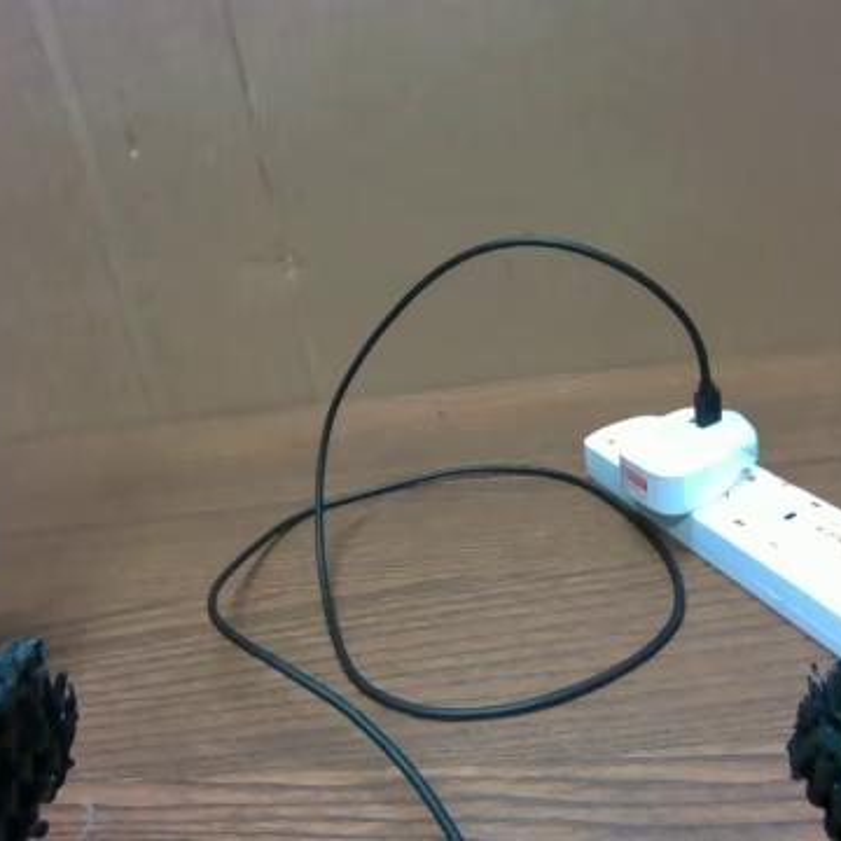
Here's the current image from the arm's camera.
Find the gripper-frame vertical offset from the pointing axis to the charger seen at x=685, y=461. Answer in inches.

It's 4.2 in down in the gripper's frame.

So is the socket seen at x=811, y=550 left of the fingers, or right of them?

Right!

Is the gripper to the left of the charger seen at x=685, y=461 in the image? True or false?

true

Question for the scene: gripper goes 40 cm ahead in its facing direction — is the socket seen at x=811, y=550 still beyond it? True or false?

false

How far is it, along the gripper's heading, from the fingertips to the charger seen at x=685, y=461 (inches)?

That'd be 10.5 in.

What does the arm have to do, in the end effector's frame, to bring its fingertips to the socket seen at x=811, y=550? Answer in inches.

Shift 6.4 in right, 5.0 in down and 8.7 in forward.

